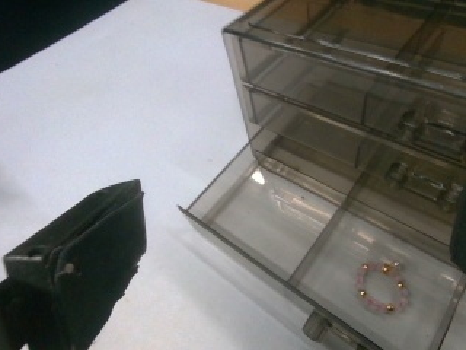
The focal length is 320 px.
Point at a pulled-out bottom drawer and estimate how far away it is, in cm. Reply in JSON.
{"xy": [328, 245], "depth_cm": 19.3}
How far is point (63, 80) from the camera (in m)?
0.359
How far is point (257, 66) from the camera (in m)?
0.172
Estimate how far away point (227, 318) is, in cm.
17.7
